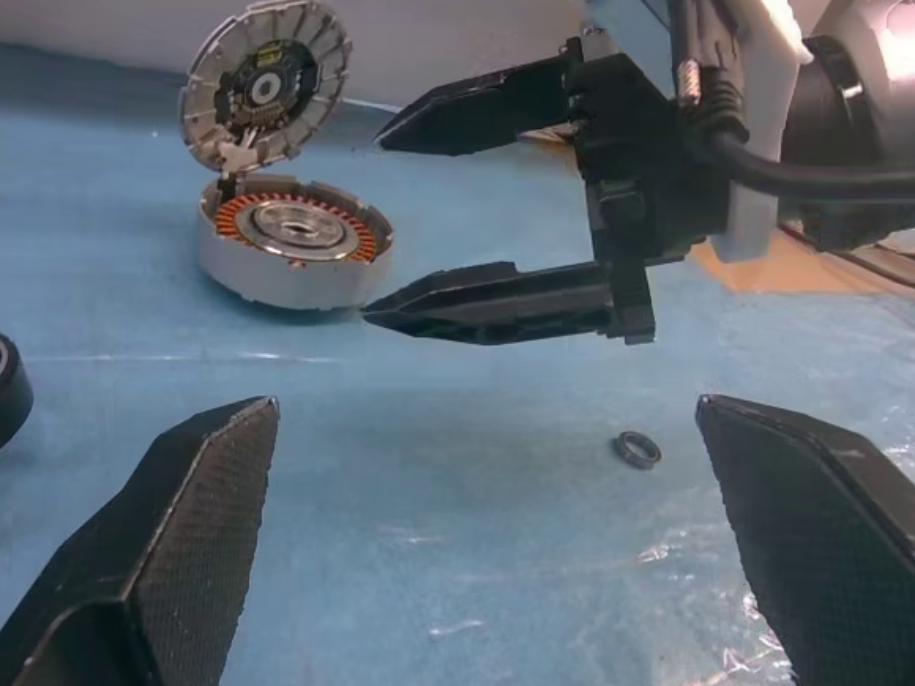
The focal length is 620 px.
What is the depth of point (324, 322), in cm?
29.5
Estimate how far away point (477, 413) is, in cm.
27.0
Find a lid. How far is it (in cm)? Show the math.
Position in the image: (267, 73)
Edges: (200, 162), (324, 6)
Apparent size = √((324 - 200)² + (162 - 6)²) = 199 px
Physical size ≈ 9.1 cm
Distance = focal length · physical size / apparent size = 620 · 9.1 / 199 = 28.4 cm
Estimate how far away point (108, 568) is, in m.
0.061
